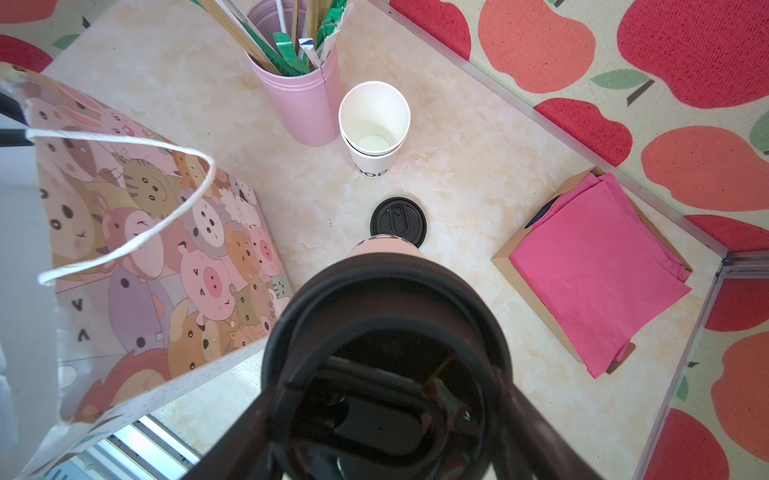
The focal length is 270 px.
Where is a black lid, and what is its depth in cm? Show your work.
Location: (399, 219)
Edges: (373, 213), (426, 226)
Size in pixels = √((426 − 373)² + (226 − 213)²) = 55 px
Physical size ≈ 8.4 cm
Depth = focal length × physical size / size in pixels = 270 × 8.4 / 55 = 41.2 cm
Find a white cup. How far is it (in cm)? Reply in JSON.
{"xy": [375, 112], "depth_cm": 36.8}
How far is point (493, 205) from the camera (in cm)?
45.9
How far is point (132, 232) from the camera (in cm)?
19.0
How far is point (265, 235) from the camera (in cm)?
39.2
